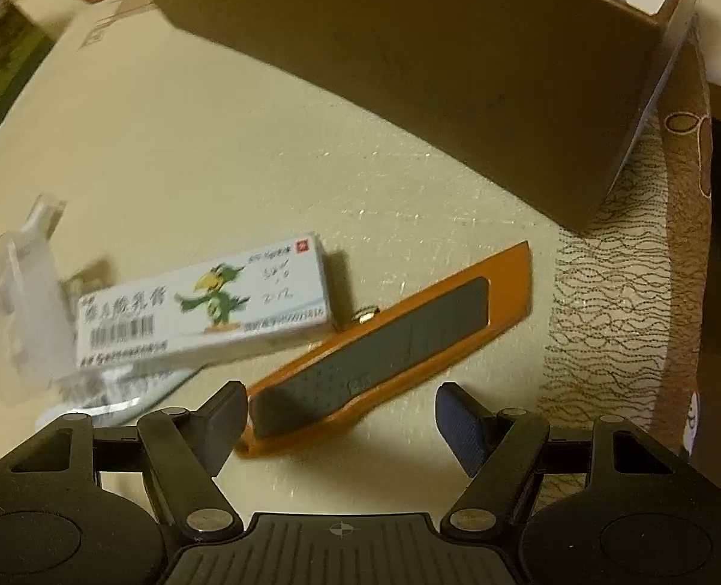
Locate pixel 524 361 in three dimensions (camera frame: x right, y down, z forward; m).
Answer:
(0.066, 0.028, 0.170)

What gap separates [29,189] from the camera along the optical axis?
0.294 metres

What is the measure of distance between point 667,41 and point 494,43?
50mm

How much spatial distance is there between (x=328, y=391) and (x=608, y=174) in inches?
5.06

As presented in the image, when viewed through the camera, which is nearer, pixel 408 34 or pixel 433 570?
pixel 433 570

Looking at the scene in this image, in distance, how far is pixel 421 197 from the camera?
0.660ft

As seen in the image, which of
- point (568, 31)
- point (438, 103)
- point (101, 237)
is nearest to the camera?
point (568, 31)

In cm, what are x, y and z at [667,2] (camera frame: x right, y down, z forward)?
(7.0, -6.4, 6.7)

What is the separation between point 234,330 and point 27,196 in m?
0.270

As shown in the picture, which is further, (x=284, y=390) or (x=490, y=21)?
(x=284, y=390)

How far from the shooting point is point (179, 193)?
0.241 m

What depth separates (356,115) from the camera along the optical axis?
223 mm

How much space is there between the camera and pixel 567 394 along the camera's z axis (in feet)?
0.527

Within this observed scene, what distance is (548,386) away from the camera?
164 mm

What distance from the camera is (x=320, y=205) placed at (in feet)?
0.701

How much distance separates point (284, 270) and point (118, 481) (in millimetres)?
134

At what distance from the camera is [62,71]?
13.26 inches

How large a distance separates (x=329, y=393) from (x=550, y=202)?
0.385ft

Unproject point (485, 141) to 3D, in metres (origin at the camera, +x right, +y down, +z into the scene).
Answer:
(0.050, -0.059, 0.165)

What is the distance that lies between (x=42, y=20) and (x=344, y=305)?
0.606 metres

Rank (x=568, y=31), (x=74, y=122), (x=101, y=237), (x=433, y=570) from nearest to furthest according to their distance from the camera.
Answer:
(x=433, y=570) → (x=568, y=31) → (x=101, y=237) → (x=74, y=122)

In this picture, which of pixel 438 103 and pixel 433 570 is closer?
pixel 433 570

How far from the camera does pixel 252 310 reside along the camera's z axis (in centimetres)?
17.6
